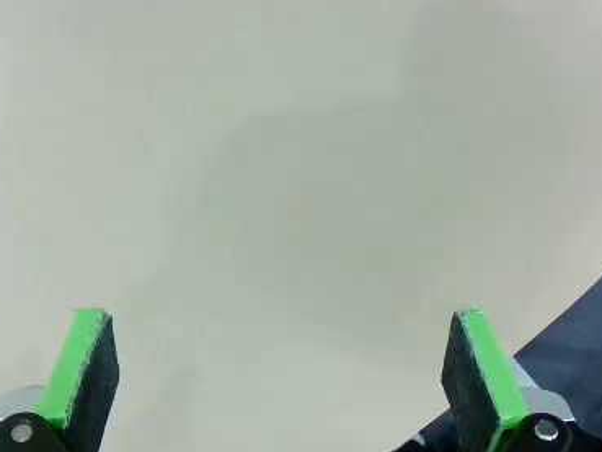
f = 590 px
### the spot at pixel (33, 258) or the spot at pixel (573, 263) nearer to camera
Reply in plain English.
Comparing the spot at pixel (33, 258) with the spot at pixel (573, 263), the nearer to the camera is the spot at pixel (33, 258).

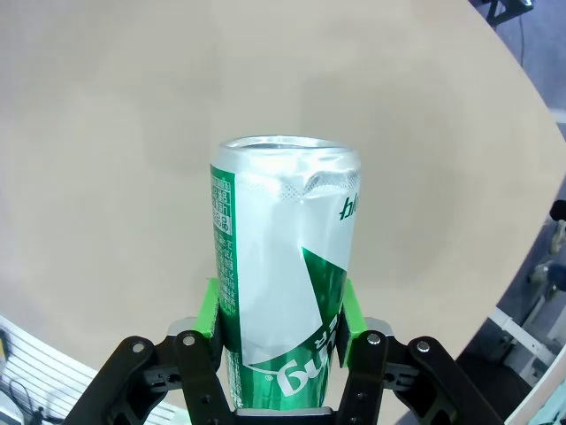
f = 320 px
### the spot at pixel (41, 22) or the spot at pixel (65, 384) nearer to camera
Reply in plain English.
Comparing the spot at pixel (41, 22) with the spot at pixel (65, 384), the nearer to the camera is the spot at pixel (41, 22).

